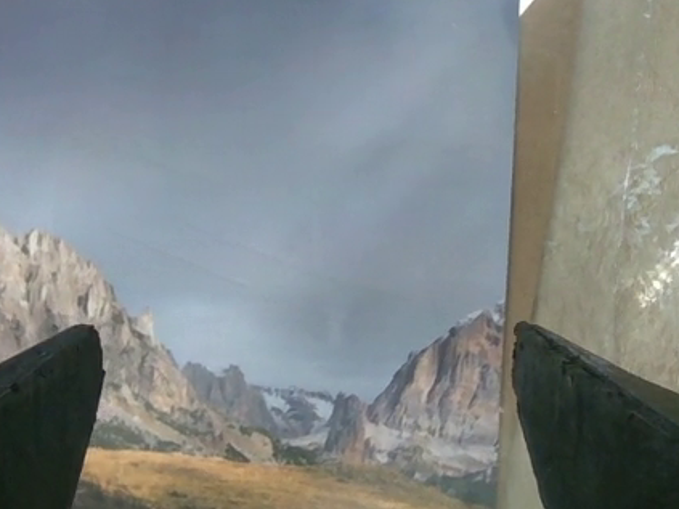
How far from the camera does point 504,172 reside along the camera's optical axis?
0.229 meters

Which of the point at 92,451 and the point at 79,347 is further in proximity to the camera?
the point at 92,451

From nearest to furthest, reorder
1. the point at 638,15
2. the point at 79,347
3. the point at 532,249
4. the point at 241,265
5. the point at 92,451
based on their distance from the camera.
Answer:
the point at 79,347 < the point at 638,15 < the point at 532,249 < the point at 241,265 < the point at 92,451

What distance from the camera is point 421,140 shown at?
0.232m

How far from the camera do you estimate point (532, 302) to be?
23.7cm

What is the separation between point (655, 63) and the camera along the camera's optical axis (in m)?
0.213

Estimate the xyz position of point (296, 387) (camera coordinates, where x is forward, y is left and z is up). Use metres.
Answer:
(0.261, 0.016, -0.049)

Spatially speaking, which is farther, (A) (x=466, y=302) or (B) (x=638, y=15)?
(A) (x=466, y=302)

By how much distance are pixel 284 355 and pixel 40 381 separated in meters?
0.149

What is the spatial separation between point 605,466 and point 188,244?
185mm

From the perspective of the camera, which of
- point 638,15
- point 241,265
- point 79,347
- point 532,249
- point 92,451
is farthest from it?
point 92,451

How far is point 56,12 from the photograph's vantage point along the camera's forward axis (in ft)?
0.820

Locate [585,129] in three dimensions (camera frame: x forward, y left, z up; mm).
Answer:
(221, -77, 40)

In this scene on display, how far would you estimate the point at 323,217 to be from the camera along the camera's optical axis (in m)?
0.244

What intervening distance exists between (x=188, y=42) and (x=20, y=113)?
0.250 ft

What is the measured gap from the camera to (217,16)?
0.237 metres

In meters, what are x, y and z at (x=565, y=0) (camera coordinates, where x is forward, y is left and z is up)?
(0.214, -0.070, 0.078)

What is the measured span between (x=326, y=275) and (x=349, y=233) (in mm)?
17

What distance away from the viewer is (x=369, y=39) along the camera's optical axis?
22.8 cm

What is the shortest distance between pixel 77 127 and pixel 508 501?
0.686 feet

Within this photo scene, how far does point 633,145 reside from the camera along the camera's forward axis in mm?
220

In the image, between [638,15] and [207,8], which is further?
[207,8]

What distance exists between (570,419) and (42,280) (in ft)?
0.735
